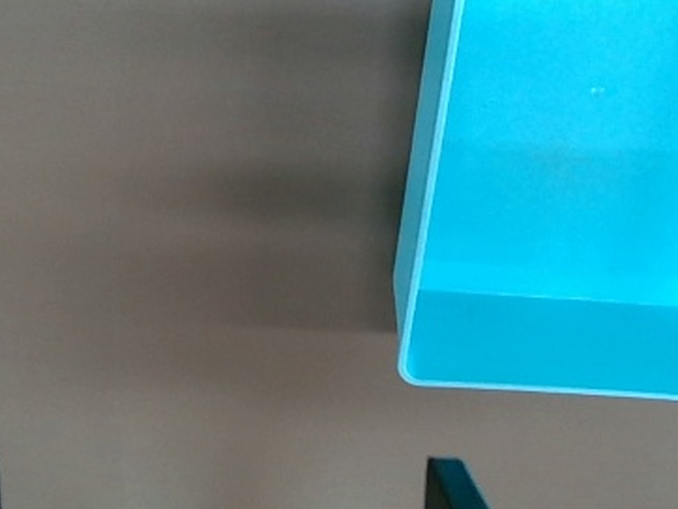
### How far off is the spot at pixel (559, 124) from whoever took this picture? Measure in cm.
~48.6 centimeters

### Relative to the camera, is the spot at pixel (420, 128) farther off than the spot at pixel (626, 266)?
No

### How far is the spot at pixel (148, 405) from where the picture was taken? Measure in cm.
~56.3 centimeters

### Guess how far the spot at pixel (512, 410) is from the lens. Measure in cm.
~58.5 centimeters

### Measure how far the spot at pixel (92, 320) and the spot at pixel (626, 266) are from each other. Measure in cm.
~38.7 centimeters

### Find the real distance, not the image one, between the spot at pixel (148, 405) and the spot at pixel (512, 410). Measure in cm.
~28.3 centimeters

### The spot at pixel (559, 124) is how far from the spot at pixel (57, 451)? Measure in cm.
~45.6 centimeters

